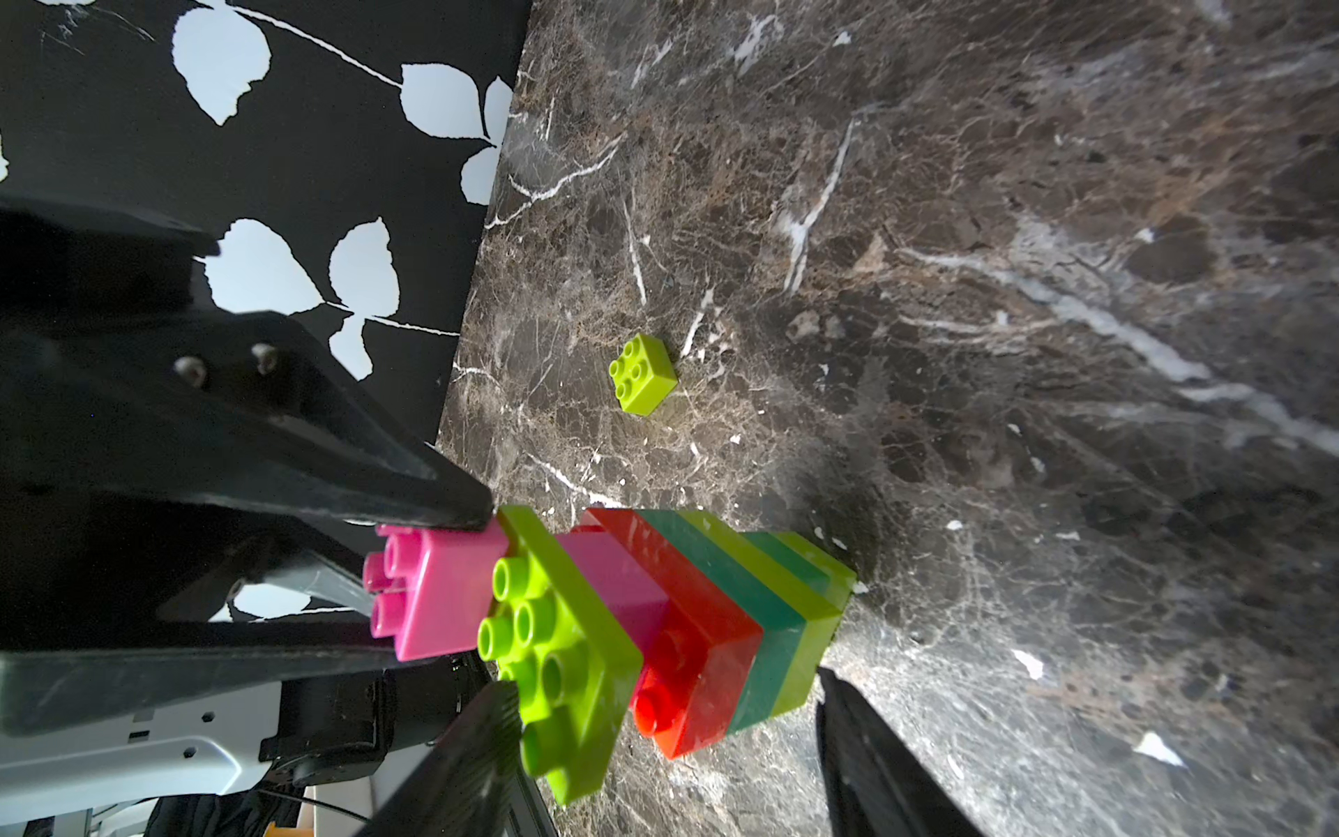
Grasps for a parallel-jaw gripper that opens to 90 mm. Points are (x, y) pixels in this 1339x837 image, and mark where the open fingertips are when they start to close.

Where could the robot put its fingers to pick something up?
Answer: [[637, 452], [667, 302]]

